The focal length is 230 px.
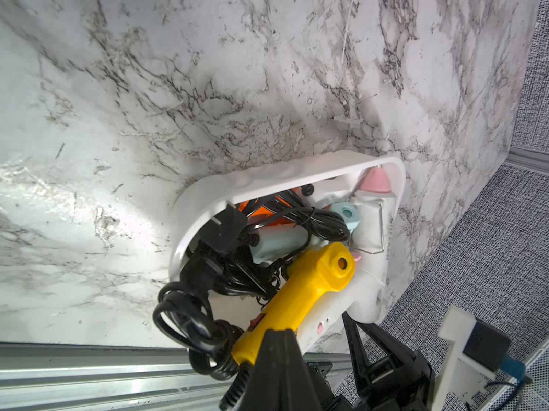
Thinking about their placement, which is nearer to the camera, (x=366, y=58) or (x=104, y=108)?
(x=104, y=108)

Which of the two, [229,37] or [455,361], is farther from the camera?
[455,361]

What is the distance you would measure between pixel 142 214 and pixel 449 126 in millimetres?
458

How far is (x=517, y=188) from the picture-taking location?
63.2 centimetres

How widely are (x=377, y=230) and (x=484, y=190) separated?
26.58 inches

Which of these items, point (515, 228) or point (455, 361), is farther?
point (515, 228)

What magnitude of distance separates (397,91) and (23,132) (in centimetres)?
32.7

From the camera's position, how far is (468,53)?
321mm

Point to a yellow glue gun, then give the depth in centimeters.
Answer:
[302,295], 16.7 centimeters

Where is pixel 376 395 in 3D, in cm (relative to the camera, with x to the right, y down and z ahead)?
(10.3, 17.9, 22.7)

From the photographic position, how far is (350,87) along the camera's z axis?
0.760 feet

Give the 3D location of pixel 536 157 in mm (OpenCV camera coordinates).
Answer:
(699, -120, 613)

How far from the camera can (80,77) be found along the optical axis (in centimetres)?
12.6

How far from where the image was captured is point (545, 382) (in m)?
0.484

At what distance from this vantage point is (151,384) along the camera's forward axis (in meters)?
0.255

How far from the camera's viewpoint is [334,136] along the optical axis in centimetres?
24.8

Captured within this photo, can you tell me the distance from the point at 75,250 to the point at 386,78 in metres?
0.321

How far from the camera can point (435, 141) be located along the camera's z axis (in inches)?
14.87
